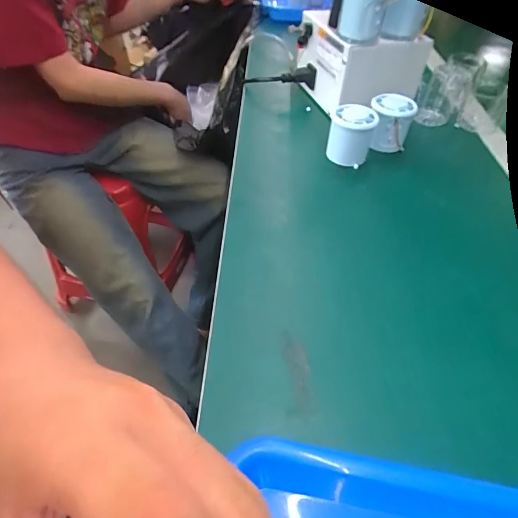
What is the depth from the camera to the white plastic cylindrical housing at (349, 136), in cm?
47.8
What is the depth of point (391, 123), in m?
0.47
